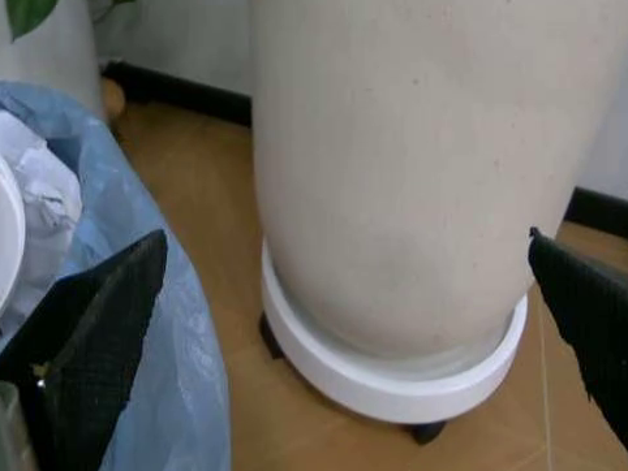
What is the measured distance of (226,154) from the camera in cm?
97.2

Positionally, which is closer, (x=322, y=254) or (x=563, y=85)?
(x=563, y=85)

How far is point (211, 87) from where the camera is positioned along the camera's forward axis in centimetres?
103.7

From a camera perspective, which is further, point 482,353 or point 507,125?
point 482,353

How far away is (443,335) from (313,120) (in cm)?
22.4

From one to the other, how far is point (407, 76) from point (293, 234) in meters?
0.190

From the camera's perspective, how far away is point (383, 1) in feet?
0.981

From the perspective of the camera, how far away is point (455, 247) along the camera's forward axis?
15.20 inches

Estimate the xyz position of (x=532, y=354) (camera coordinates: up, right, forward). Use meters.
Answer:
(-0.141, 0.344, 0.669)

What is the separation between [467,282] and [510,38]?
0.592ft

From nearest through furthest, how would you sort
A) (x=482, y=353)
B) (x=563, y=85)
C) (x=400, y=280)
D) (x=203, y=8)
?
(x=563, y=85)
(x=400, y=280)
(x=482, y=353)
(x=203, y=8)

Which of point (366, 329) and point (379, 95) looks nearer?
point (379, 95)

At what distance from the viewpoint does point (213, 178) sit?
35.79 inches

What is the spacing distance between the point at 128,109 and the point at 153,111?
2.57 inches

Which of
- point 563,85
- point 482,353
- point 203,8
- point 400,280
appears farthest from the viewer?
point 203,8

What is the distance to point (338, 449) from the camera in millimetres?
560

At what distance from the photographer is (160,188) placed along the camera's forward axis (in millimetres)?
882

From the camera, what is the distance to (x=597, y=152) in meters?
0.800

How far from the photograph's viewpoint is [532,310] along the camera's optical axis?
0.720 metres

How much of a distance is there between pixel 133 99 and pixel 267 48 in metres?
0.838

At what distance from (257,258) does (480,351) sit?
1.344 ft

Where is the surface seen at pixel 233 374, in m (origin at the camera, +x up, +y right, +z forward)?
(-0.155, -0.119, 0.622)

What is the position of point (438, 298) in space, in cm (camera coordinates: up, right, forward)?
(-4.7, 12.3, 42.0)
